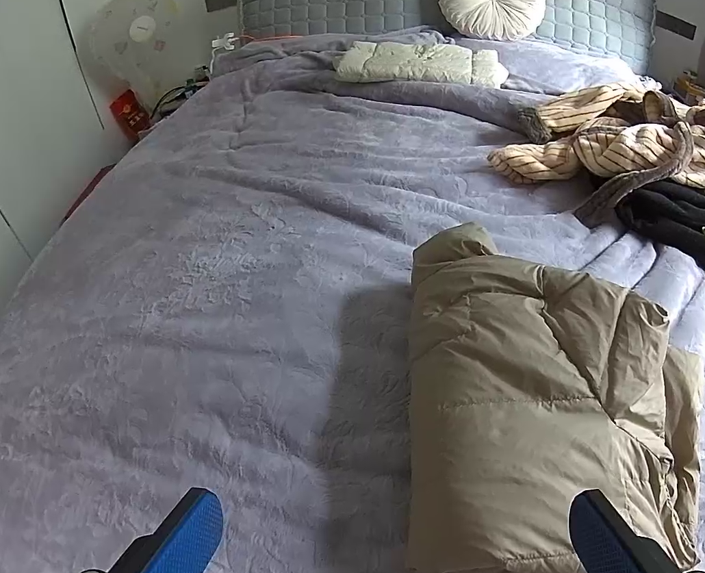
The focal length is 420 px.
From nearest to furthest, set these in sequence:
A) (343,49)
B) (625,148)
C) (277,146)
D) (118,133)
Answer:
(625,148) → (277,146) → (343,49) → (118,133)

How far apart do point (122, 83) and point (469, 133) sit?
5.548ft

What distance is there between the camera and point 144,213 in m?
0.791

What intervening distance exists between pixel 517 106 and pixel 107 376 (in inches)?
37.44

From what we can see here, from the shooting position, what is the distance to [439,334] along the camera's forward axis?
1.275 feet

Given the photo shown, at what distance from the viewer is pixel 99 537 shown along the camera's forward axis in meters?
0.345

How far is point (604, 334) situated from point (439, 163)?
53.6 cm

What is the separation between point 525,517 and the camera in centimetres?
25.0

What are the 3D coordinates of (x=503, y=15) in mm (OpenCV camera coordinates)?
(452, -922, 1132)

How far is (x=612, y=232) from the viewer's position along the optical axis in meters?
0.607

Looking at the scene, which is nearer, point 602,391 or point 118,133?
point 602,391

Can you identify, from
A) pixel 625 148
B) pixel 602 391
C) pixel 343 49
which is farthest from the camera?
pixel 343 49

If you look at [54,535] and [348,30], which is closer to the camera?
[54,535]

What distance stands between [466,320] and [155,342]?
411 millimetres

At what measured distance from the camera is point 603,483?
25.6cm

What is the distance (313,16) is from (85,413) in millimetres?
1551

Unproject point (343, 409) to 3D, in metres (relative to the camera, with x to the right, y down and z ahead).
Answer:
(-0.010, 0.131, 0.443)

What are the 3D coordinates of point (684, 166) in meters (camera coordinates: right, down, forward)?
(0.546, -0.238, 0.541)

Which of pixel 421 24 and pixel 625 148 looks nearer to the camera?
pixel 625 148

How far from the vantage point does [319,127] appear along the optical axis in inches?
38.62

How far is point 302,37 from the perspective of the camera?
52.53 inches

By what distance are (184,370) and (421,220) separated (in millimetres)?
409

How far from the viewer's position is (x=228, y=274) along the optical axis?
621 mm
